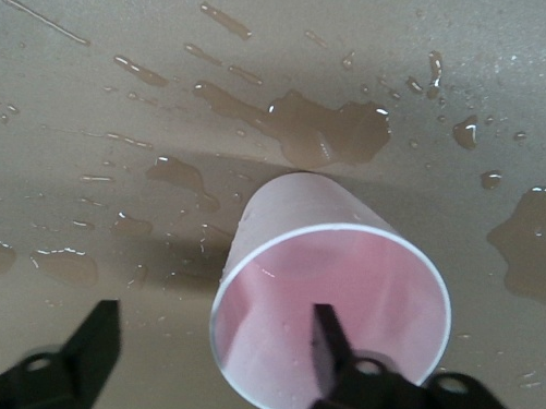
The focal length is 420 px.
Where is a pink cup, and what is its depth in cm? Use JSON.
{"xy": [310, 245], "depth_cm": 21.7}
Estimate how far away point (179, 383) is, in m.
0.251
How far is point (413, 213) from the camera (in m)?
0.216
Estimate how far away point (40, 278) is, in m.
0.226
